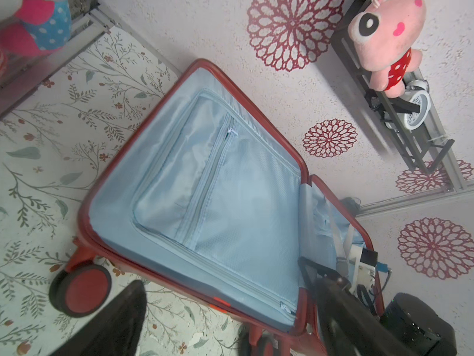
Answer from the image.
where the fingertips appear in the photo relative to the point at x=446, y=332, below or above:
Above
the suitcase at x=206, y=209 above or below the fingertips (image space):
Above
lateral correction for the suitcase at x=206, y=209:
Left
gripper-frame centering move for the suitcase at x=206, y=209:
4.9cm to the left / 10.0cm down
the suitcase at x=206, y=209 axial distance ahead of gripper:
20.0cm
